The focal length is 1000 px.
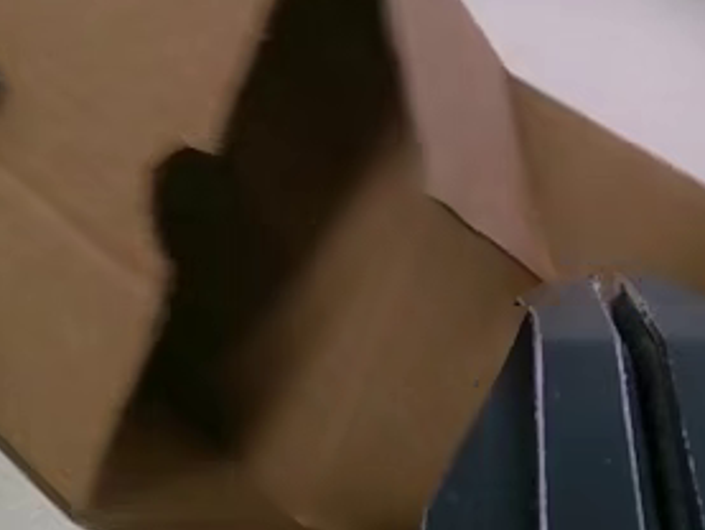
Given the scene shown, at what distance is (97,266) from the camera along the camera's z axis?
13.3 cm

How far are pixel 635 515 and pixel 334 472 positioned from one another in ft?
0.306

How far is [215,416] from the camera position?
0.528ft

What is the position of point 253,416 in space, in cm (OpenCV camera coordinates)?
(-1.5, 2.3, 15.7)

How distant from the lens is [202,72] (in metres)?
0.118

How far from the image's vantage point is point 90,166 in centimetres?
13.2

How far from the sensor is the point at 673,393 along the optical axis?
0.068m

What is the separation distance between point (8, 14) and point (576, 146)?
0.077 metres

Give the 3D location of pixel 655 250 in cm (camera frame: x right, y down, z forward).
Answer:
(4.0, -0.2, 12.8)

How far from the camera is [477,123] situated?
0.123 meters

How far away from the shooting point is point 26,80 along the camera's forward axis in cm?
13.8

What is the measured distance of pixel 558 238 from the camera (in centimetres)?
13.5

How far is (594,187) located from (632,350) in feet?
0.195

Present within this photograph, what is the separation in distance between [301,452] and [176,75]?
0.201 ft

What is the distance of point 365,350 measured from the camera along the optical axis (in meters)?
0.146

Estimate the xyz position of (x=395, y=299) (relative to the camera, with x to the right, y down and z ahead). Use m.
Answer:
(0.006, 0.005, 0.142)
